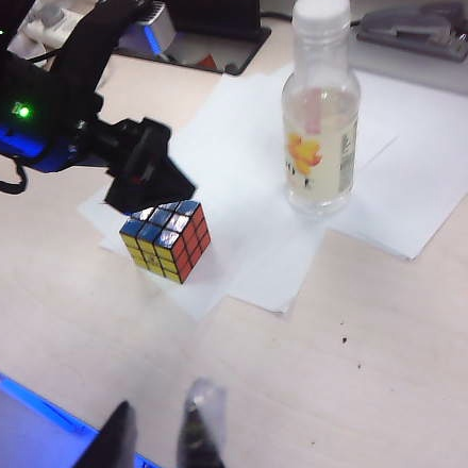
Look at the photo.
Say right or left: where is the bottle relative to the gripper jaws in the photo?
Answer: right
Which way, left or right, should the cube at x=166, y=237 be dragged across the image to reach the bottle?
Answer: right
